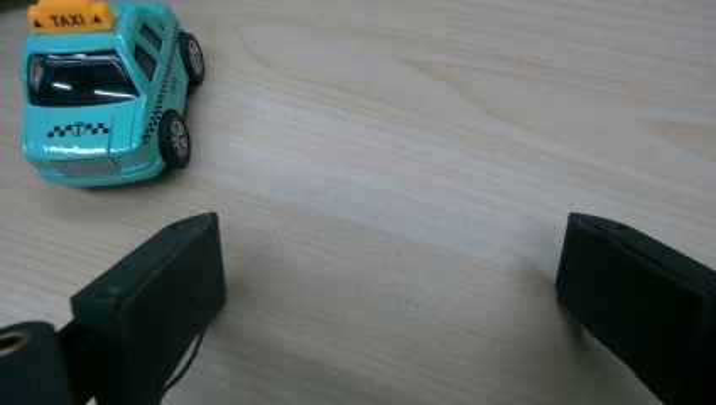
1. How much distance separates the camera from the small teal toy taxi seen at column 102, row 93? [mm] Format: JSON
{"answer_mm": 100}
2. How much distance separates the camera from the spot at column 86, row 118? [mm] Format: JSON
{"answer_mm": 98}
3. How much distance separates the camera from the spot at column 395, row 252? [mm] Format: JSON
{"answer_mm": 104}
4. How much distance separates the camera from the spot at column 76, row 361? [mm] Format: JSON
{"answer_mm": 49}
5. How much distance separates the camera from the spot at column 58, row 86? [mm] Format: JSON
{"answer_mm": 99}
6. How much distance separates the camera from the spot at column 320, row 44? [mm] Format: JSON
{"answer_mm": 145}
